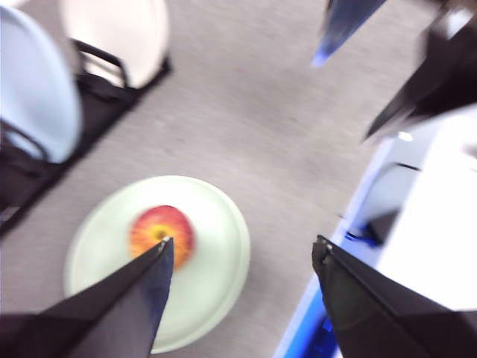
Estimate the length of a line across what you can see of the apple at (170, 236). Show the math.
True size ≈ 7.1 cm
Endpoints: (132, 225), (194, 244)
Size in the image = √((194 − 132)² + (244 − 225)²) = 65 px
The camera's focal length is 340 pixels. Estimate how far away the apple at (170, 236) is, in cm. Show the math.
Depth = focal length × true size ÷ size in the image = 340 × 7.1 ÷ 65 = 37.1 cm
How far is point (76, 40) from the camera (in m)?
0.506
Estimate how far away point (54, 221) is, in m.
0.443
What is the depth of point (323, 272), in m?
0.119
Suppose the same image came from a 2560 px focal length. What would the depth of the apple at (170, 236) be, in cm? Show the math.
Depth = focal length × true size ÷ size in the image = 2560 × 7.1 ÷ 65 = 279.6 cm
